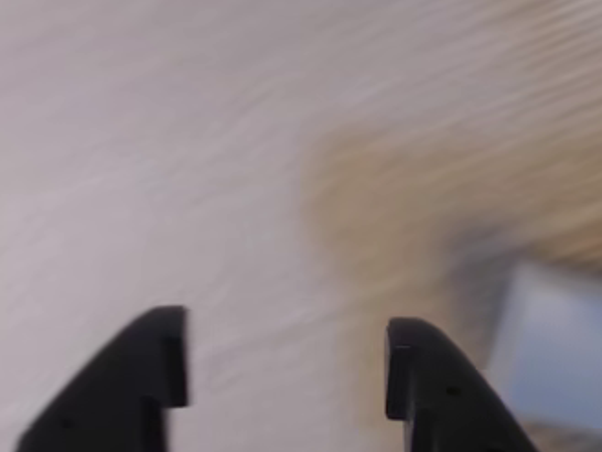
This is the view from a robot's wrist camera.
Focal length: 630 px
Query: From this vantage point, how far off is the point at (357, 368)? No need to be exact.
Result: Approximately 17 centimeters.
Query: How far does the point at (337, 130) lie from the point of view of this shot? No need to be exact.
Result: Approximately 18 centimeters.
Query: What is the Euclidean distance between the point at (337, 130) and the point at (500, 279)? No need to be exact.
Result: Approximately 6 centimeters.
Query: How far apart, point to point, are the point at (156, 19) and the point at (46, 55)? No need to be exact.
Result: Approximately 3 centimeters.
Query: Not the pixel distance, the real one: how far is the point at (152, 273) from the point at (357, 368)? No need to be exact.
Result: Approximately 6 centimeters.
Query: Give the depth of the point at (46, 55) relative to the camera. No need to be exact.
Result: Approximately 19 centimeters.
